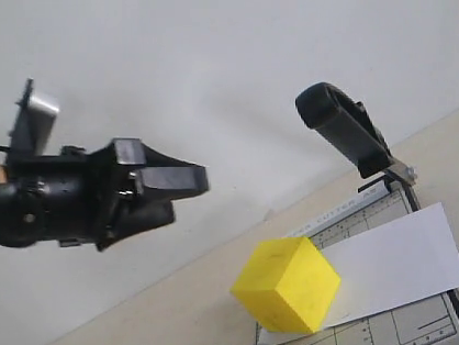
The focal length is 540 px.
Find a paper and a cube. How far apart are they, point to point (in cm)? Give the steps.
Paper: pixel (402, 263), depth: about 45.4 cm
Cube: pixel (287, 285), depth: about 44.1 cm
Gap in the image plane: about 9.9 cm
Depth gap = 45.4 - 44.1 = 1.3 cm
Total distance = sqrt(gap in the image plane^2 + depth gap^2) = sqrt(9.9^2 + 1.3^2) = 10.0 cm
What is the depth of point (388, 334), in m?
0.41
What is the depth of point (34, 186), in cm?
38.9
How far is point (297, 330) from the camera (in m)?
0.47
